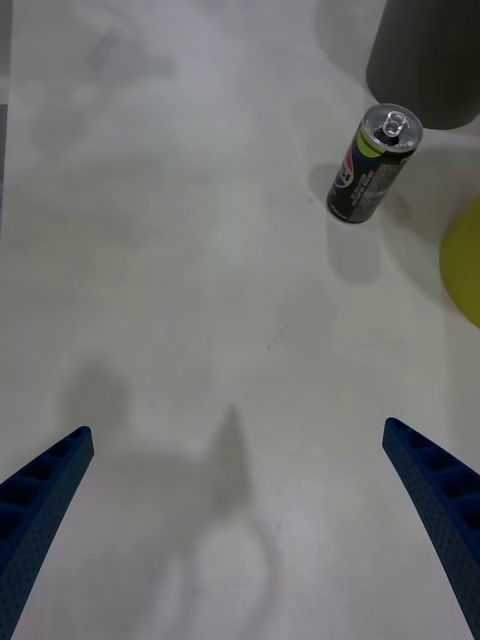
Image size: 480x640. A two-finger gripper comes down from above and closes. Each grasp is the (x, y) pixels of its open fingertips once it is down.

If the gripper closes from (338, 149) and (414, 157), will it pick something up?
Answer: Yes

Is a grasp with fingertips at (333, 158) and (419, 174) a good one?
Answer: Yes

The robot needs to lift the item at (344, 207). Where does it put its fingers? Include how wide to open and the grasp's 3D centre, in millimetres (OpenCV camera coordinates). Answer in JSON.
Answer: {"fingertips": [[340, 132], [413, 173]], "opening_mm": 74, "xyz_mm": [125, -151, 346]}

